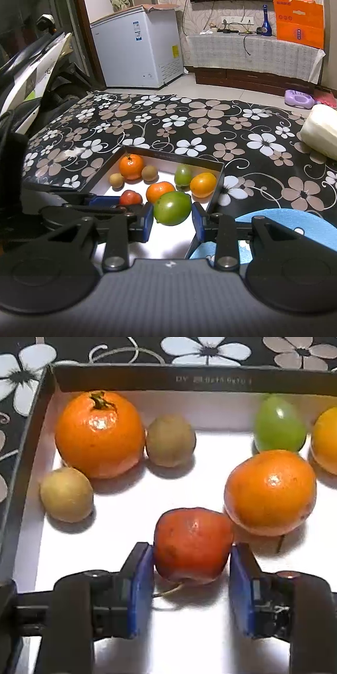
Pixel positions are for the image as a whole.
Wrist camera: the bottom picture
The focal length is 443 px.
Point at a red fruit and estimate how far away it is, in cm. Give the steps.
Position in the image: (192, 545)
Edges: (191, 581), (195, 507)
Span in the image = sqrt((195 - 191)^2 + (581 - 507)^2) = 74 px
Physical span: about 2.7 cm
Depth = focal length * physical span / span in the image = 443 * 2.7 / 74 = 16.2 cm
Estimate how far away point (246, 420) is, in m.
0.233
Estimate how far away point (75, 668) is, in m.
0.066
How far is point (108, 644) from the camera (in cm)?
15.9
